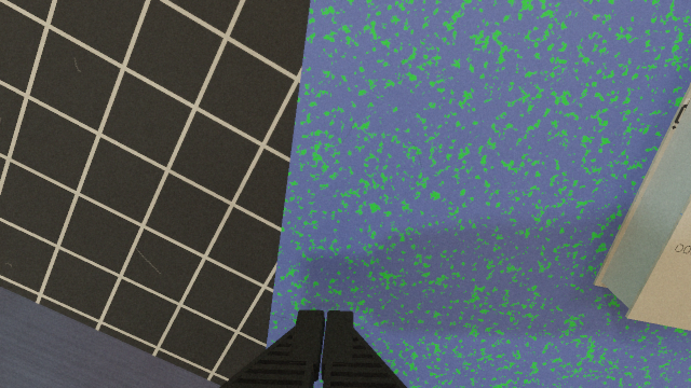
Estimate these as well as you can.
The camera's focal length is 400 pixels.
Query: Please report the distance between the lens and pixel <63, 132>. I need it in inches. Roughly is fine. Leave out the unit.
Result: 5
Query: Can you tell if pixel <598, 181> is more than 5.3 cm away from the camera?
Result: yes
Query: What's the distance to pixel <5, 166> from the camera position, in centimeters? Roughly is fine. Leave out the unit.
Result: 14
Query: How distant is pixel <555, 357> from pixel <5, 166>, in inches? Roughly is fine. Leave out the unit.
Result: 8
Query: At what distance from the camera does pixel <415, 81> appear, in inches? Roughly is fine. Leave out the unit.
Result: 5
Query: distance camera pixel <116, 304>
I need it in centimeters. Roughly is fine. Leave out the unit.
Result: 15
